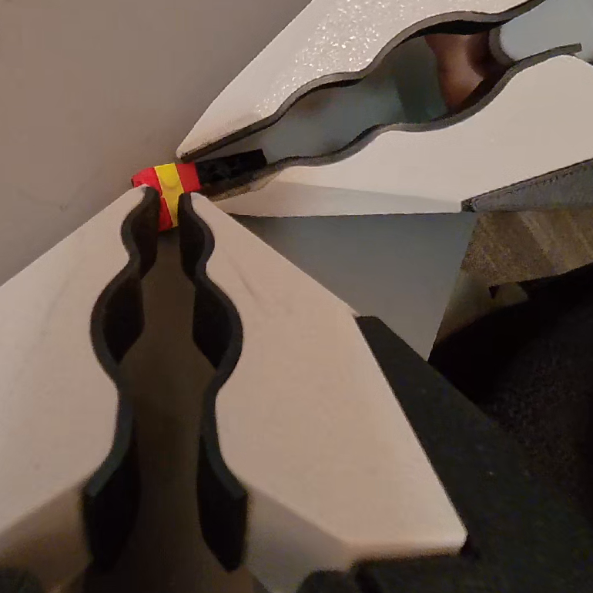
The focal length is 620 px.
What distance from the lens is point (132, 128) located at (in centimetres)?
15.8

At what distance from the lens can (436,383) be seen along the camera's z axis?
90 millimetres

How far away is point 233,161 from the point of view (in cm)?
17.6

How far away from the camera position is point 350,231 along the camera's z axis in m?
0.219

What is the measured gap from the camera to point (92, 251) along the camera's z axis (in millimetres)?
104

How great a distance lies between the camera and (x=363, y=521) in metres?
0.071

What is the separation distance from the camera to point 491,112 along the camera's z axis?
151mm
